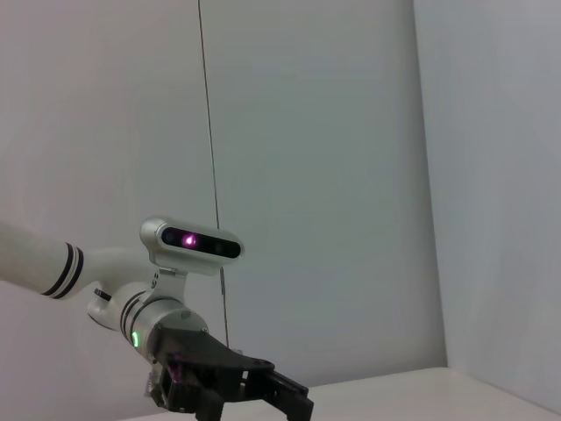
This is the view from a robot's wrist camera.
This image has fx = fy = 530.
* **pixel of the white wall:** 350,175
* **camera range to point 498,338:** 67.5 centimetres.
